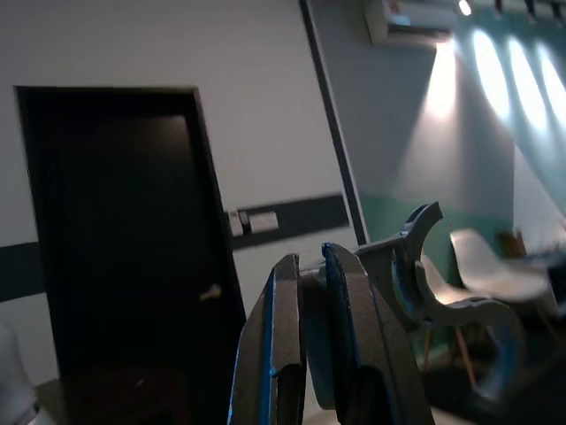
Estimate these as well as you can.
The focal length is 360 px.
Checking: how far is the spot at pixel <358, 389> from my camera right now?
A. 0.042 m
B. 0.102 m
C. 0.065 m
C. 0.065 m
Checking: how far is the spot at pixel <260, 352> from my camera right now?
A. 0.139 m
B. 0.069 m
B. 0.069 m
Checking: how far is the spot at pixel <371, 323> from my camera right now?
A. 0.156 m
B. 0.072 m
B. 0.072 m
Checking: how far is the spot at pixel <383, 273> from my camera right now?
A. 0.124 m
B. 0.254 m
A. 0.124 m
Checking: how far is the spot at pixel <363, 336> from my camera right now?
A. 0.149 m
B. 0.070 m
B. 0.070 m
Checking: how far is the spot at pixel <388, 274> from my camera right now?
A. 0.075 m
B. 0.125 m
B. 0.125 m
